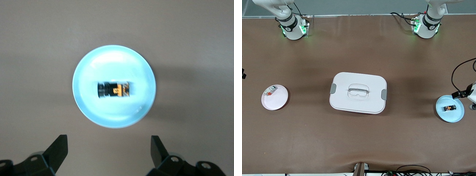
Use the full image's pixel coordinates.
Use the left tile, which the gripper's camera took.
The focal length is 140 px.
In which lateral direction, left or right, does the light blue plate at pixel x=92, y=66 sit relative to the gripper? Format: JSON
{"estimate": "left"}

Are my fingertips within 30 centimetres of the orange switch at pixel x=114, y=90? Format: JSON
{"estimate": true}

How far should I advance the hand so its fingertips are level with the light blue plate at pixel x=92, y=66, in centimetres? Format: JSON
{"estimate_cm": 16.4}

